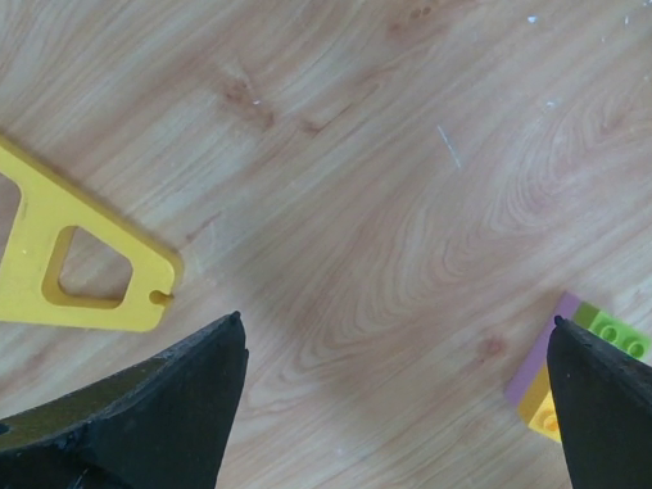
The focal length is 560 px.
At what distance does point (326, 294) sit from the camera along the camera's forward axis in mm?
276

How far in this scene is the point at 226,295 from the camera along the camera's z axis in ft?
0.91

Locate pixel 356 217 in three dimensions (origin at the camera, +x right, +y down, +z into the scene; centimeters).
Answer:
(1.5, -1.3, 27.0)

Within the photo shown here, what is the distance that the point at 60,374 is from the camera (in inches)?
11.14

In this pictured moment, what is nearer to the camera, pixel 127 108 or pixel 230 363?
pixel 230 363

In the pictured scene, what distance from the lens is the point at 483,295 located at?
274 millimetres

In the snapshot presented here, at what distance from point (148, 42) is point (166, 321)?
12.8cm

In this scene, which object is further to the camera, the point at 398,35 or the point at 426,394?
the point at 426,394

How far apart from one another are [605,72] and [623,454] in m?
0.22

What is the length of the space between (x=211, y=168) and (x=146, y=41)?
0.200 feet

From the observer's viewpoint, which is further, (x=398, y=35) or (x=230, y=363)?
(x=398, y=35)

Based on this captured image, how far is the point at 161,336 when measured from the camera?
0.28 meters

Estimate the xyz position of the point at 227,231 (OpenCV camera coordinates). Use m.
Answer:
(-0.045, -0.006, 0.272)

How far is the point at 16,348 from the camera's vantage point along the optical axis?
28.1cm

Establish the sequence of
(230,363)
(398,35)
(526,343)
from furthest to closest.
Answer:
(526,343)
(398,35)
(230,363)

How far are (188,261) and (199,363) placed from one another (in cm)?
16.1

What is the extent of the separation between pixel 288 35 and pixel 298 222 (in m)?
0.09

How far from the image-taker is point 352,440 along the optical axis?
0.29 meters

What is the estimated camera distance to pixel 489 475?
11.37 inches

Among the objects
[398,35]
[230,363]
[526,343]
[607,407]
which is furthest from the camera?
[526,343]

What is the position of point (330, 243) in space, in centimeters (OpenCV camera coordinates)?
(0.3, 0.0, 27.2)

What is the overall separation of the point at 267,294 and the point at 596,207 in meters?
0.17

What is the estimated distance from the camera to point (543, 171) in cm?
26.5
